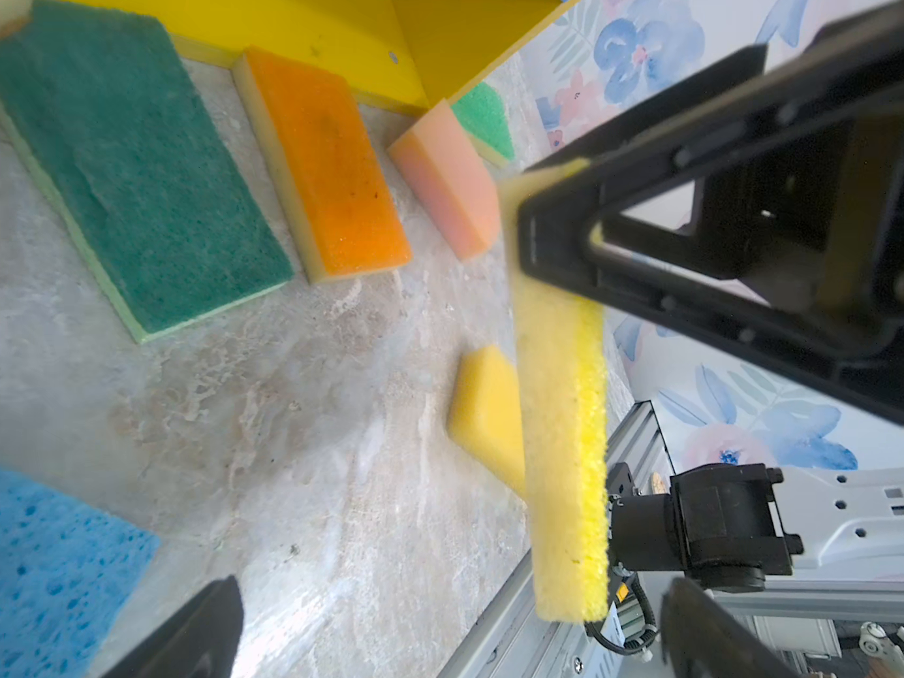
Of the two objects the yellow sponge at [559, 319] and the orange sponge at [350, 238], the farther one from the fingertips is the orange sponge.
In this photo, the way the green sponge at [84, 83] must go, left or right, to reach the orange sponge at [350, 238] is right.
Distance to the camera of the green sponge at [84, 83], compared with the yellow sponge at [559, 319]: farther.
